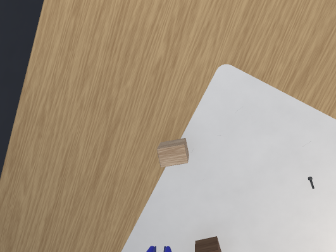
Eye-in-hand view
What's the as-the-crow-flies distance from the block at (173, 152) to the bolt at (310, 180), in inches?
~7.7 in
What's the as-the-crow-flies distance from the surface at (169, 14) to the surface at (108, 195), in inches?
~10.9 in
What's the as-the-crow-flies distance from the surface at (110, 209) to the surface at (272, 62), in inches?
~12.6 in
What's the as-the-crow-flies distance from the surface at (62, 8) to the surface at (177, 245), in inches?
~15.0 in
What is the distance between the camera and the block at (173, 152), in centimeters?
It's roughly 38.0 cm from the lens.
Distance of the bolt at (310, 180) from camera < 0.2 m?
Nope.
